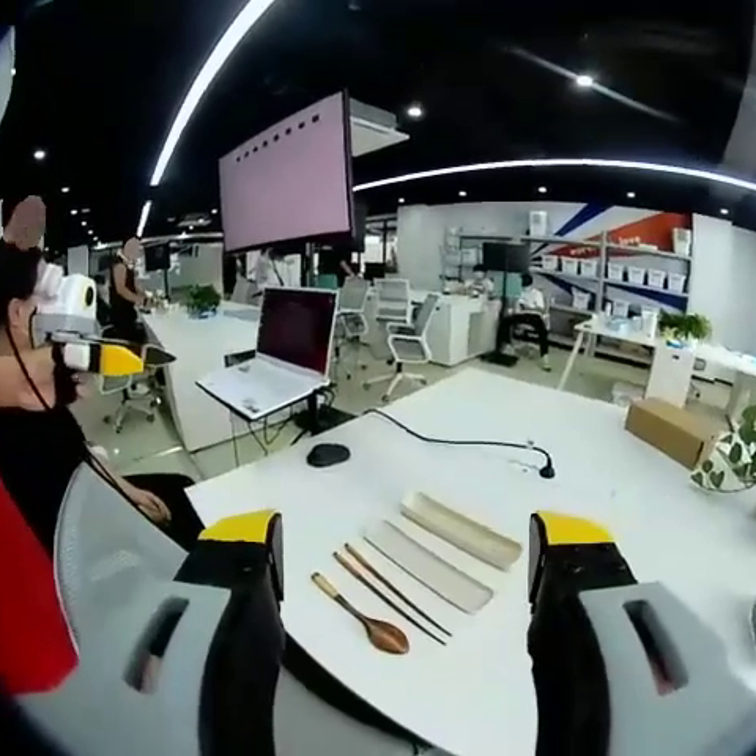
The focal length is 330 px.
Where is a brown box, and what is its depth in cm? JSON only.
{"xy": [676, 432], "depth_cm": 67.7}
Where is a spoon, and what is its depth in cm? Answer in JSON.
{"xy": [386, 637], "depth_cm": 32.2}
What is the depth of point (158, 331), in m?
2.348
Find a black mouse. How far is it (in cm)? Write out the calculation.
Pixel: (326, 455)
Edges: (307, 455), (348, 455)
Apparent size = 348 - 307 = 41 px
Physical size ~ 9.4 cm
Depth = focal length * physical size / apparent size = 330 * 9.4 / 41 = 75.7 cm
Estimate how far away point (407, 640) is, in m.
0.320
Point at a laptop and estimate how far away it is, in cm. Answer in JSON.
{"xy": [289, 369], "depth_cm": 96.1}
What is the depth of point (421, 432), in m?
0.882
